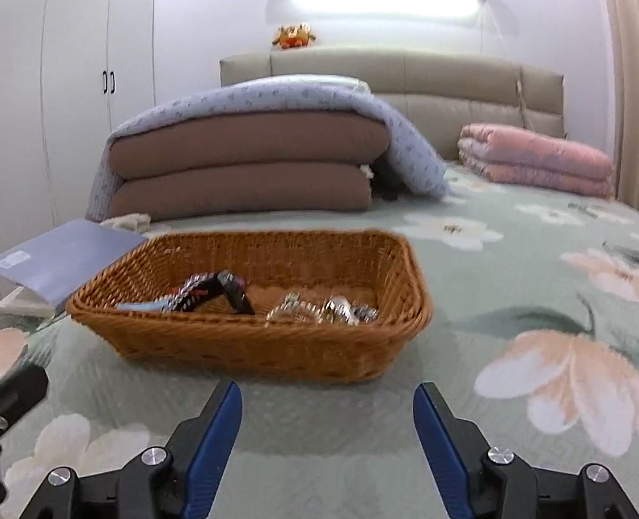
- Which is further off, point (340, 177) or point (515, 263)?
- point (340, 177)
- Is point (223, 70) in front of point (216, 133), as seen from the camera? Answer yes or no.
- no
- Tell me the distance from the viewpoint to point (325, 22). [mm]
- 1653 millimetres
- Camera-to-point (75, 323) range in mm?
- 331 millimetres
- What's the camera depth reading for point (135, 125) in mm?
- 673 millimetres
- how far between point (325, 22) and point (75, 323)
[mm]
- 1970 millimetres
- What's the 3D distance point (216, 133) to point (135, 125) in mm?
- 204 millimetres
